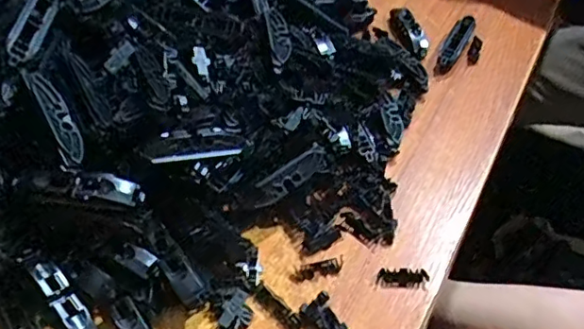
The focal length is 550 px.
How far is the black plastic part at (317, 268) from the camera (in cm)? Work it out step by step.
Edge pixels: (291, 276), (343, 264)
True size ~ 3.8 cm
Apparent size = sqrt((343 - 291)**2 + (276 - 264)**2) = 53 px
Distance from the camera = focal length * true size / apparent size = 550 * 3.8 / 53 = 39.4 cm
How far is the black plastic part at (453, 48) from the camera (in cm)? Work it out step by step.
Edge pixels: (472, 16), (436, 73)
True size ~ 6.7 cm
Apparent size = sqrt((472 - 436)**2 + (73 - 16)**2) = 67 px
Distance from the camera = focal length * true size / apparent size = 550 * 6.7 / 67 = 55.0 cm
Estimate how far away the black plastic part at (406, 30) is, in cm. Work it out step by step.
Edge pixels: (393, 8), (425, 57)
True size ~ 5.9 cm
Apparent size = sqrt((425 - 393)**2 + (57 - 8)**2) = 59 px
Distance from the camera = focal length * true size / apparent size = 550 * 5.9 / 59 = 55.0 cm
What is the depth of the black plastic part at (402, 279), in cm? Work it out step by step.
Edge pixels: (376, 276), (429, 279)
True size ~ 3.8 cm
Apparent size = sqrt((429 - 376)**2 + (279 - 276)**2) = 53 px
Distance from the camera = focal length * true size / apparent size = 550 * 3.8 / 53 = 39.4 cm
